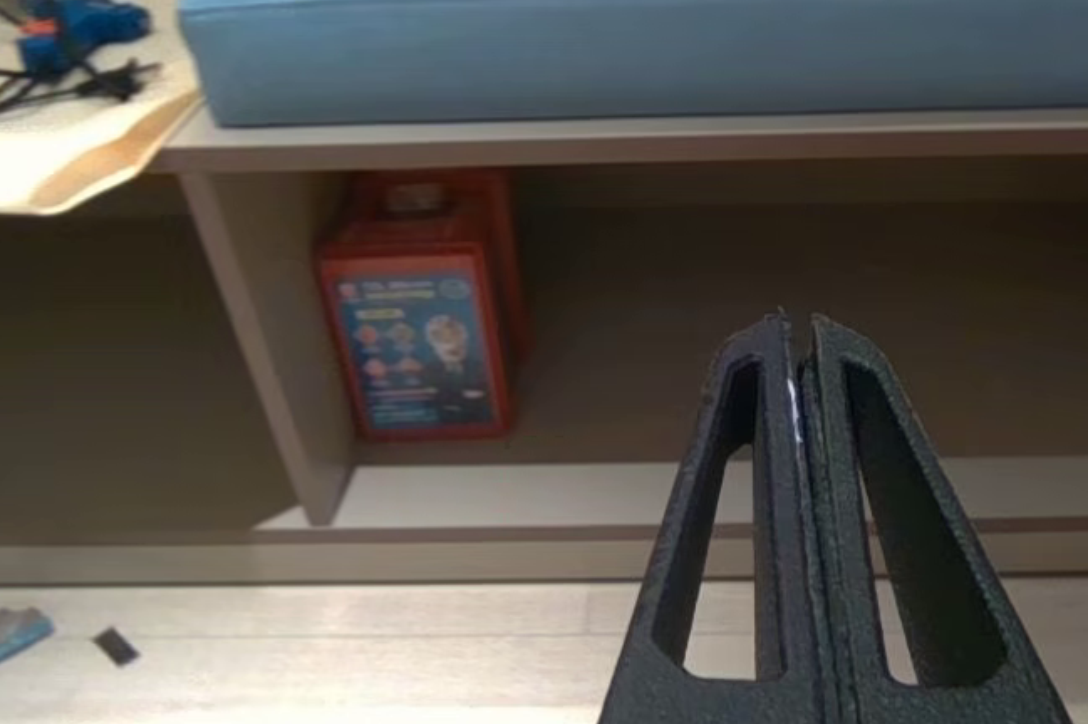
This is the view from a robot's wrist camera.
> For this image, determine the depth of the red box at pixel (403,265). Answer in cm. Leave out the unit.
87.0
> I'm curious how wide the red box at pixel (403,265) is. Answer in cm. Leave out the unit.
14.1
